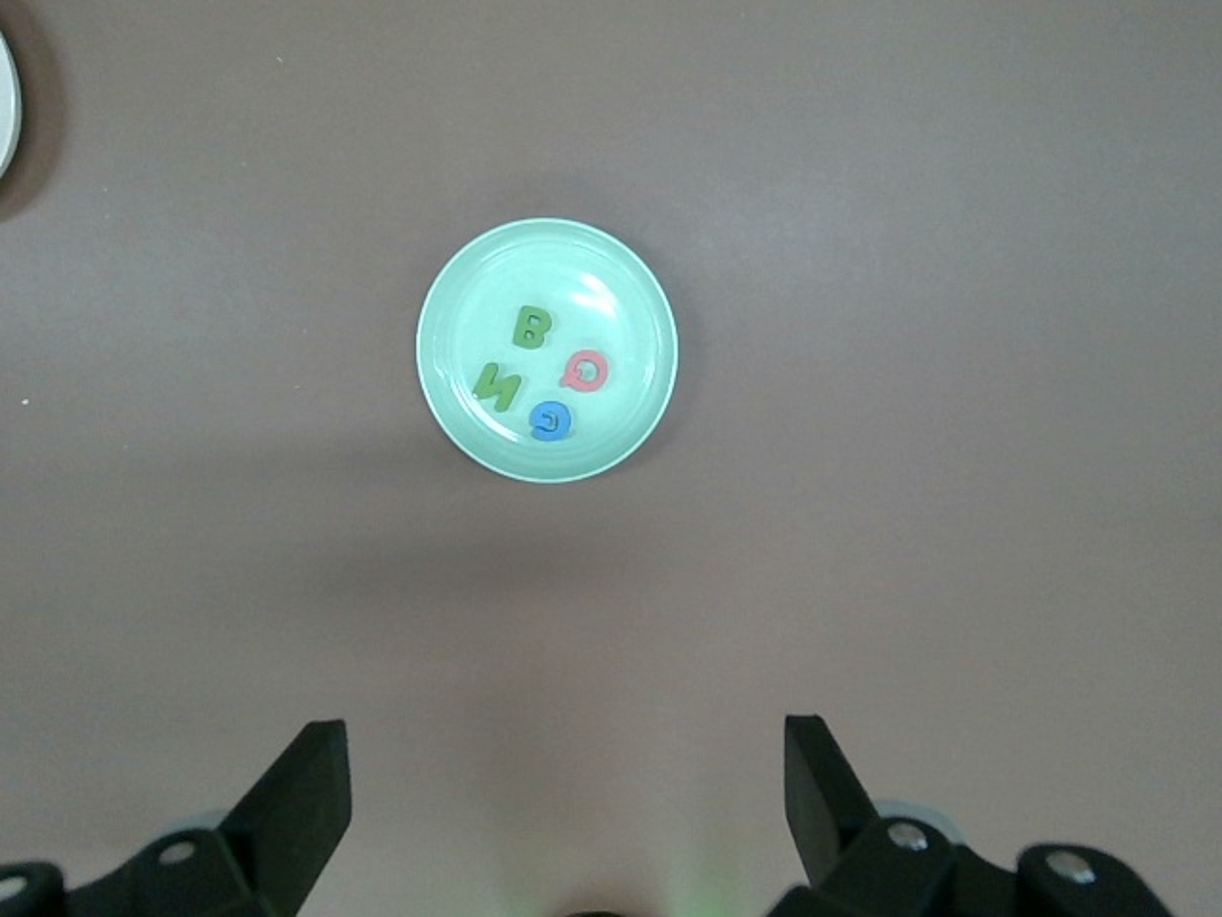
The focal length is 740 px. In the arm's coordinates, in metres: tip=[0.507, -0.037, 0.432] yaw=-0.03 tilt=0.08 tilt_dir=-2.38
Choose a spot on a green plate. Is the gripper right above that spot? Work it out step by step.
Green plate: pixel (545, 335)
Going straight down, the gripper lands at: (625, 447)
Gap right in the image ≈ -0.063 m
Gap up in the image ≈ 0.085 m
Image right, in the arm's axes = (cos(yaw), sin(yaw)) = (cos(-0.03), sin(-0.03)) = (1.000, -0.030)
Image up, in the arm's axes = (-sin(yaw), cos(yaw)) = (0.030, 1.000)
Move = gap right * image right + gap up * image up = -0.063 * (1.000, -0.030) + 0.085 * (0.030, 1.000) = (-0.060, 0.087) m
Target = tip + move = (0.507, -0.037) + (-0.060, 0.087) = (0.447, 0.050) m
Length of the move = sqrt((-0.060)^2 + 0.087^2) = 0.106 m
Lined up (within 0.02 m)? 0.106 >= 0.02, so no
